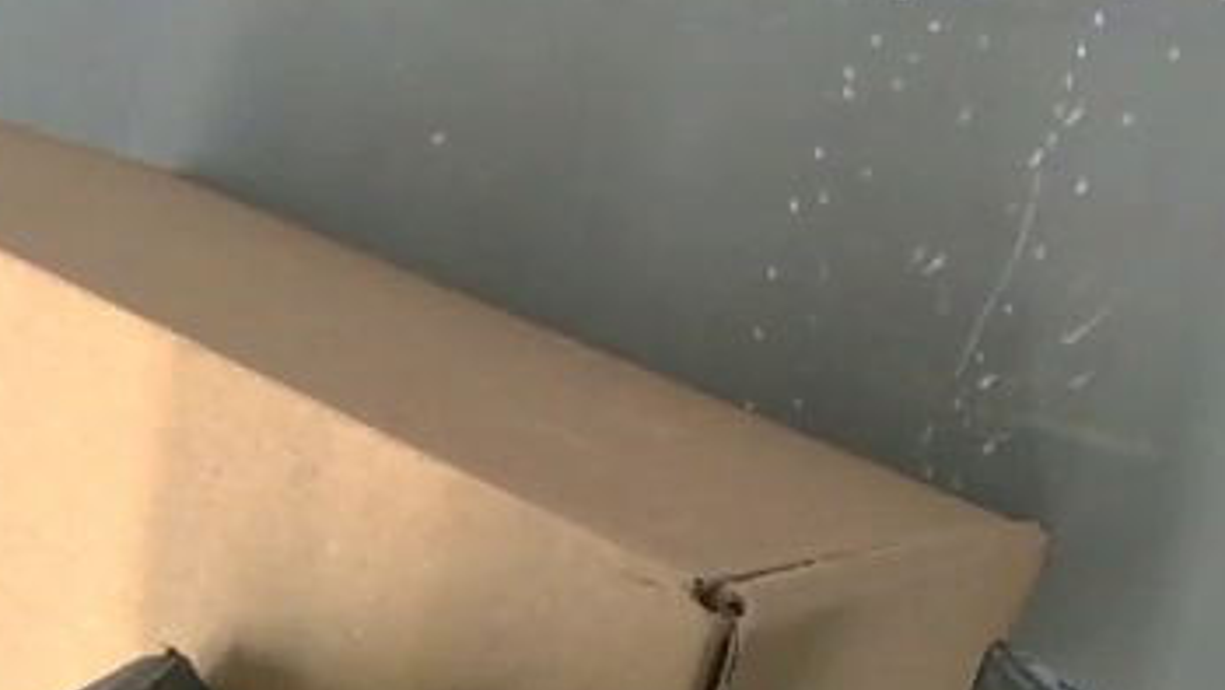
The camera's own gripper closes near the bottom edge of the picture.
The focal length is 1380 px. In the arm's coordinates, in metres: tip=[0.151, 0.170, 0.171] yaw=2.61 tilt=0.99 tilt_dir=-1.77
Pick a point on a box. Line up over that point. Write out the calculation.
Box: at (586, 660)
Where the gripper would land: (584, 681)
Error right in the image ≈ 0.013 m
Error up in the image ≈ 0.004 m
Image right, in the arm's axes = (cos(yaw), sin(yaw)) = (cos(2.61), sin(2.61)) = (-0.862, 0.507)
Image up, in the arm's axes = (-sin(yaw), cos(yaw)) = (-0.507, -0.862)
Move = error right × image right + error up × image up = 0.013 × (-0.862, 0.507) + 0.004 × (-0.507, -0.862) = (-0.013, 0.003) m
New position = tip + move = (0.151, 0.170) + (-0.013, 0.003) = (0.138, 0.173) m
Distance to move = √((-0.013)² + 0.003²) = 0.013 m
Lined up already (within 0.02 m)? 0.013 < 0.02, so yes
